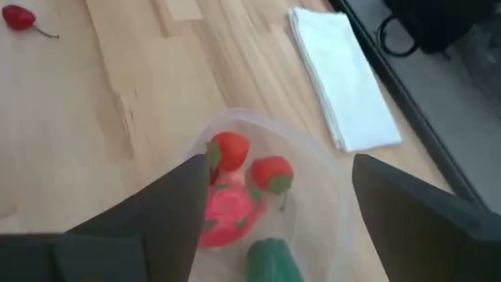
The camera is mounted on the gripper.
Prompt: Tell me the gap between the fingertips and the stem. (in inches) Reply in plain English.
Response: The Euclidean distance from the gripper fingertips to the stem is 12.6 inches.

